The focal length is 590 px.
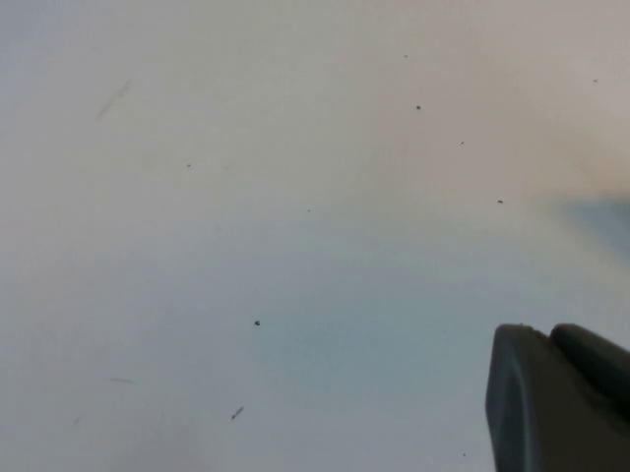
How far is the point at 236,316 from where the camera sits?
0.961 ft

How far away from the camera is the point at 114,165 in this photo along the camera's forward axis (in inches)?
14.92

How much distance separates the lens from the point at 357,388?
258 mm

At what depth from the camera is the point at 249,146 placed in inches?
15.33

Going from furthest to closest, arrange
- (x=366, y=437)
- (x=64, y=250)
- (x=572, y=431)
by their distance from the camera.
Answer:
(x=64, y=250)
(x=366, y=437)
(x=572, y=431)

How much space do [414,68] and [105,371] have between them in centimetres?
31.0

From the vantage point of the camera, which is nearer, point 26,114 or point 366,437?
point 366,437

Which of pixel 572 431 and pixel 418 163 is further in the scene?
pixel 418 163

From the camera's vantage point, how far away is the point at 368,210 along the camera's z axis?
0.340m

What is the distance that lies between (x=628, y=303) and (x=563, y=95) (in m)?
0.187

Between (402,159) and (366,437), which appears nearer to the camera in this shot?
(366,437)

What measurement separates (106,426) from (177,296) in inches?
2.88

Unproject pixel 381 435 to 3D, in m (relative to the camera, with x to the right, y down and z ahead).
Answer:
(0.028, 0.078, 0.241)

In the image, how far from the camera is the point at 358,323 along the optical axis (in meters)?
0.283

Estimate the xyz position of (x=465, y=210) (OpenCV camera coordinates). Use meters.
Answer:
(0.086, -0.019, 0.333)

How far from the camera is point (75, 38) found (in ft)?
1.577

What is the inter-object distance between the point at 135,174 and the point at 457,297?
211 millimetres

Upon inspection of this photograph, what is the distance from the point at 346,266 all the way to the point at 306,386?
2.91 inches

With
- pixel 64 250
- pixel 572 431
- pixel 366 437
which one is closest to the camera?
pixel 572 431

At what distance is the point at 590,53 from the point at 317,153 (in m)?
0.231

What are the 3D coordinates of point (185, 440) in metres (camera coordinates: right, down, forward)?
(-0.052, 0.082, 0.248)

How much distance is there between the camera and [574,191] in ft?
1.105

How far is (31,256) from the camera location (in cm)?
33.3
